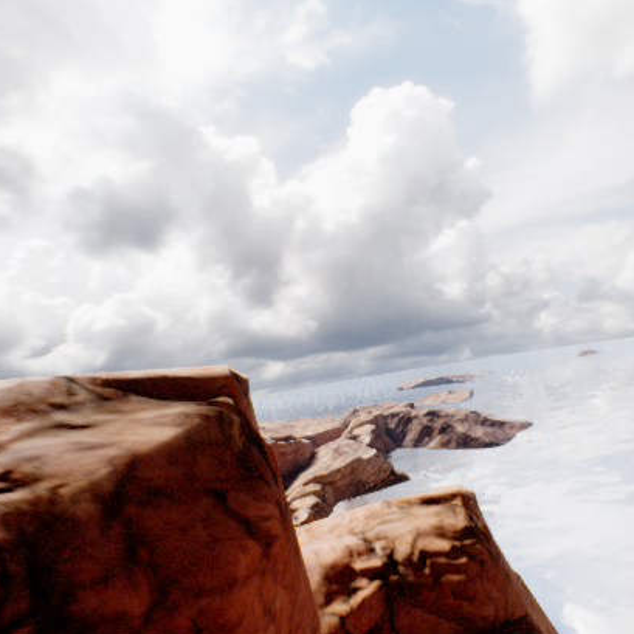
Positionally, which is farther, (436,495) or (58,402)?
(436,495)

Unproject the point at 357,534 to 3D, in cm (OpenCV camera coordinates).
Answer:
(206, 1060, 2321)

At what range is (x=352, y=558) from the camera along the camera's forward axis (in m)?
20.5

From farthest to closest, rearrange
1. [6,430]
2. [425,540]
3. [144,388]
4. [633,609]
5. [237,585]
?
[633,609], [425,540], [144,388], [6,430], [237,585]

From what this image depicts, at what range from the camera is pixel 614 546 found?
54014mm

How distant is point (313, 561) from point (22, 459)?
1562cm

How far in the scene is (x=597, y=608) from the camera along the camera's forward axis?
43085 mm

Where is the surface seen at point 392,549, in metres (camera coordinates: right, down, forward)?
(3.51, 10.58, 21.42)

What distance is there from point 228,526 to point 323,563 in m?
14.1

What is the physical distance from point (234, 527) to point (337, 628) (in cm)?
1240

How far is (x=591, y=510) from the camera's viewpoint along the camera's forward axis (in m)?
65.5

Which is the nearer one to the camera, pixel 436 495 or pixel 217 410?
pixel 217 410

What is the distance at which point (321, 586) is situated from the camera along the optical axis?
1890 cm

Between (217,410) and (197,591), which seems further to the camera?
(217,410)

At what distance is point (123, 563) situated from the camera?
650 centimetres

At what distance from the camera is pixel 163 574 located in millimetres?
6686

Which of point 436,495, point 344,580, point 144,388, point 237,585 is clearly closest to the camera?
point 237,585

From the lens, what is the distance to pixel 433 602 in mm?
19745

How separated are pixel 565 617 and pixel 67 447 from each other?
51718 millimetres

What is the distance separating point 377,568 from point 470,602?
446 cm

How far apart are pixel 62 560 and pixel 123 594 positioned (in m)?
0.81

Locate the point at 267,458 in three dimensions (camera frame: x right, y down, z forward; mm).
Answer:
(-935, 2927, 10077)

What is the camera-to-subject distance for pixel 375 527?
23675 millimetres
